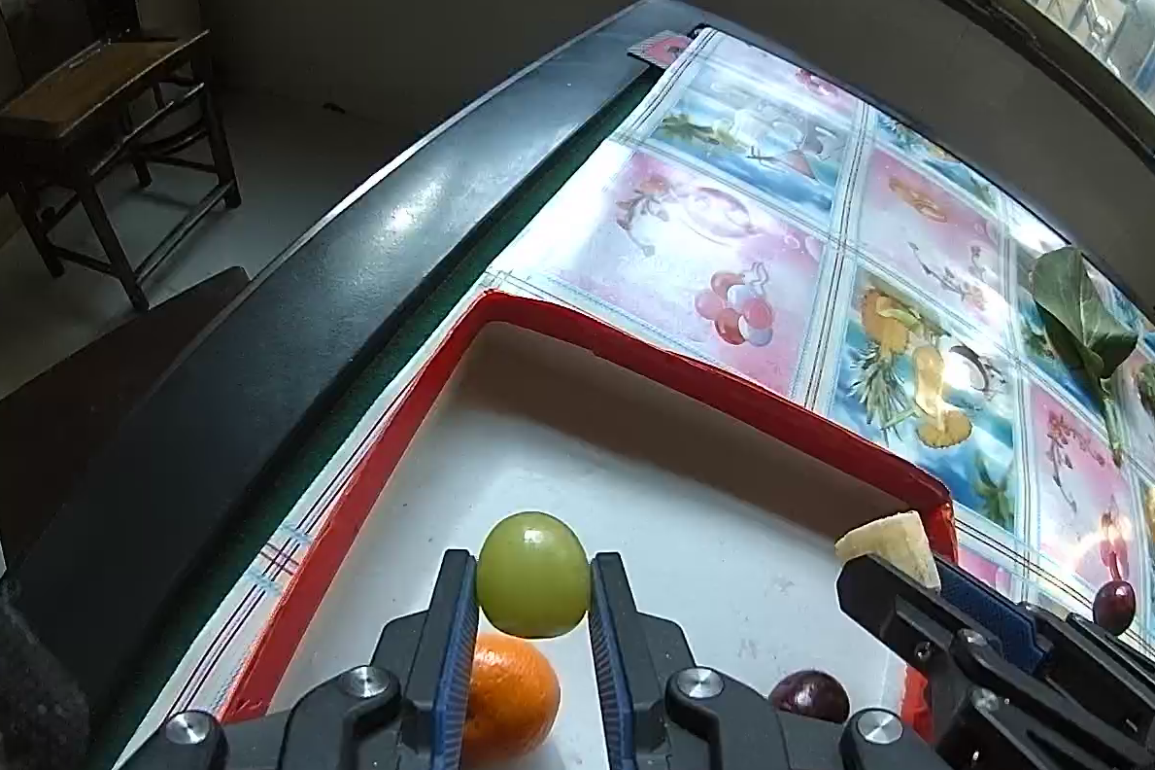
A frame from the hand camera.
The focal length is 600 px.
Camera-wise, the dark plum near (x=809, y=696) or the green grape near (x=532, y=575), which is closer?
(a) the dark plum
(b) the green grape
b
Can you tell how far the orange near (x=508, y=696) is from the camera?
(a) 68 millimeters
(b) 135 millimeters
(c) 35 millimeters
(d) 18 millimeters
b
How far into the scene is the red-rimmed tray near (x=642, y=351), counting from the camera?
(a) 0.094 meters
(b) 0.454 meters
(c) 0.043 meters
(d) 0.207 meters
d
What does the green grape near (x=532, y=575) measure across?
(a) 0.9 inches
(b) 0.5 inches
a
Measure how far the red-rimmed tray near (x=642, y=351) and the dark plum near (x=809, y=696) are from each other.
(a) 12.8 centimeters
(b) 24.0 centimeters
a
